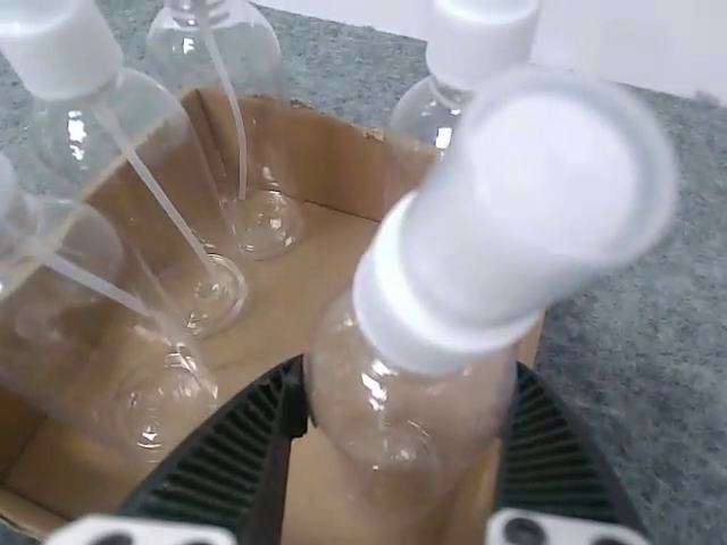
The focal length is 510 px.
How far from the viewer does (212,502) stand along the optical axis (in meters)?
0.082

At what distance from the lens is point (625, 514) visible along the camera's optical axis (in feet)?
0.257

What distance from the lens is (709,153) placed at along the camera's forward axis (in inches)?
10.50

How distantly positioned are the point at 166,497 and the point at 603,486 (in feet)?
0.230

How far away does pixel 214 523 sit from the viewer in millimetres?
80

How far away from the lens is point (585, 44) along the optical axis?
0.303 meters

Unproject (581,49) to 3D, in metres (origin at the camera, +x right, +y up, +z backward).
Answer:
(0.123, 0.133, -0.305)

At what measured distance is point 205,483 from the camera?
84 millimetres

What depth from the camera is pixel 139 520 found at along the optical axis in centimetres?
7.3

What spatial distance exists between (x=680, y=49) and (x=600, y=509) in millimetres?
296

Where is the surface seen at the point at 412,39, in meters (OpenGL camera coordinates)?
(0.024, 0.149, -0.326)

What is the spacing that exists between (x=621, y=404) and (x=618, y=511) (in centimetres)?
12.9

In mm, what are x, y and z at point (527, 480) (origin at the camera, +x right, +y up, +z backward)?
(26, -35, -86)

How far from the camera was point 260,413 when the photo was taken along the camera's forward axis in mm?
102

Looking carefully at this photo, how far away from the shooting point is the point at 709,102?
0.287 m

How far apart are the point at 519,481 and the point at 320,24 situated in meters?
0.325

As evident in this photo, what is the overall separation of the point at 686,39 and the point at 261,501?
1.054 feet
